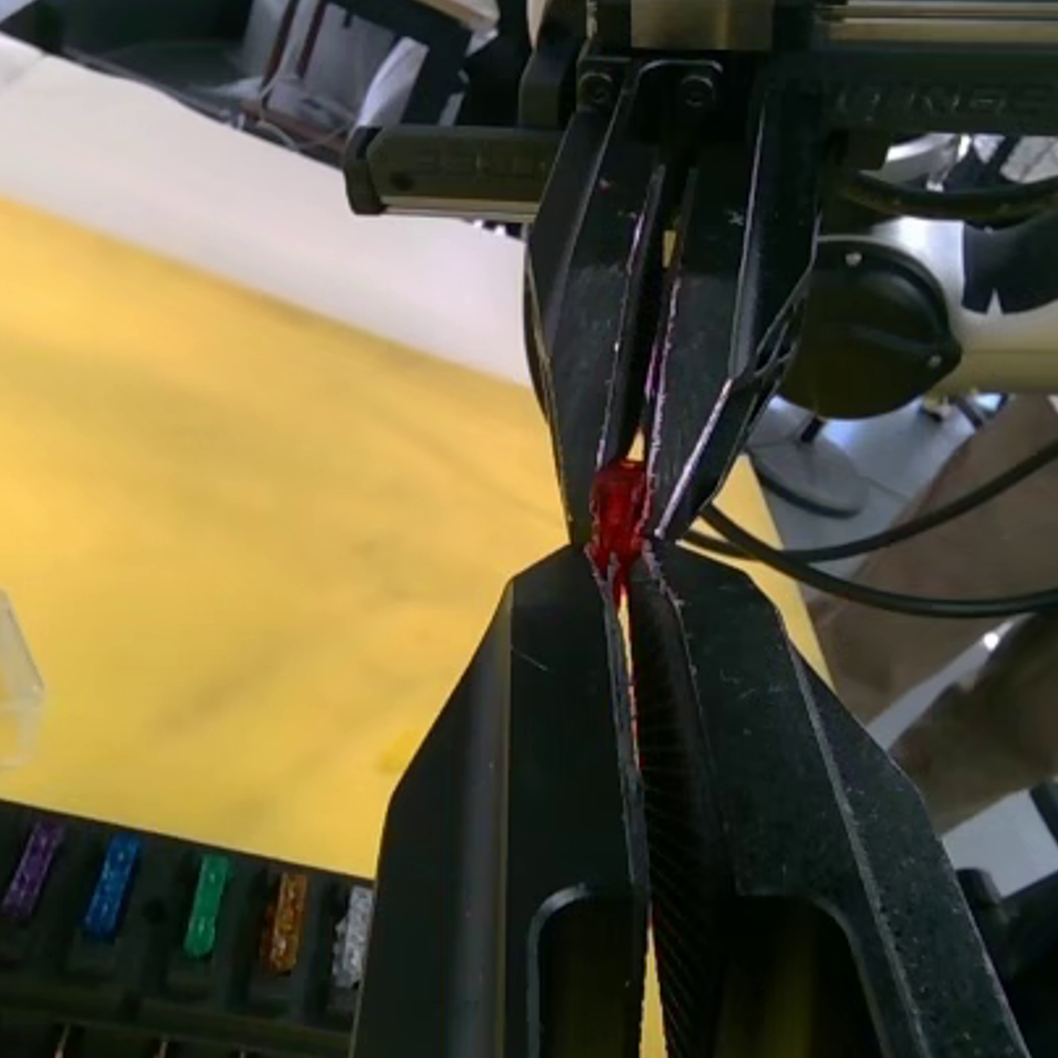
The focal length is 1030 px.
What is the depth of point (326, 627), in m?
0.310
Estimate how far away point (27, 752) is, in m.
0.239
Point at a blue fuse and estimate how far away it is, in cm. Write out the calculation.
Pixel: (103, 915)
Opposite edges: (94, 939), (129, 835)
Size in the image = √((129 − 94)² + (939 − 835)²) = 110 px
Physical size ≈ 2.1 cm
Distance = focal length × physical size / size in the image = 1030 × 2.1 / 110 = 19.7 cm
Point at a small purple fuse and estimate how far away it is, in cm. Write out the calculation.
Pixel: (45, 839)
Opposite edges: (11, 921), (51, 824)
Size in the image = √((51 − 11)² + (921 − 824)²) = 105 px
Physical size ≈ 2.0 cm
Distance = focal length × physical size / size in the image = 1030 × 2.0 / 105 = 19.6 cm
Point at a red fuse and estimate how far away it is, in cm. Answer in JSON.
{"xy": [621, 483], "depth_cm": 9.6}
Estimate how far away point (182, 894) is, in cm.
19.7
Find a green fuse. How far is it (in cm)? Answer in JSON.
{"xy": [213, 870], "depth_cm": 20.1}
